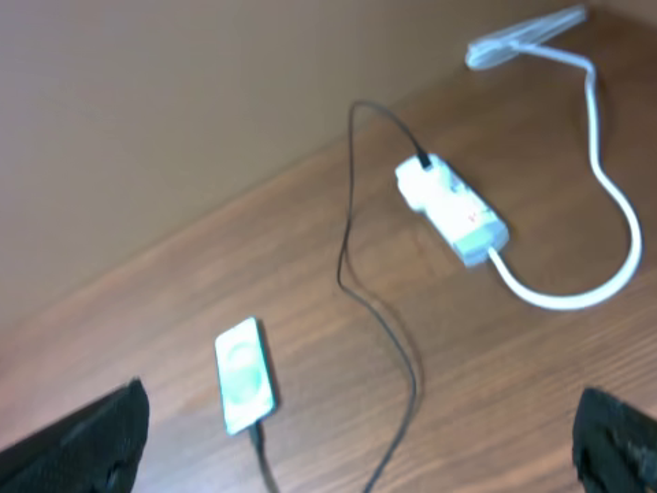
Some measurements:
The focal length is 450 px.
Judging by eye, the spot at (578, 159) is 55.4 cm from the camera.
From the viewpoint, the spot at (279, 76) is farther than the spot at (626, 293) by approximately 30.5 cm.
The z-distance from the camera to the spot at (315, 207) is 73.5 cm.
Looking at the spot at (654, 375) and the spot at (441, 399), what sits nearer the lens is the spot at (654, 375).
In camera coordinates, the spot at (155, 95) has a depth of 70.5 cm.
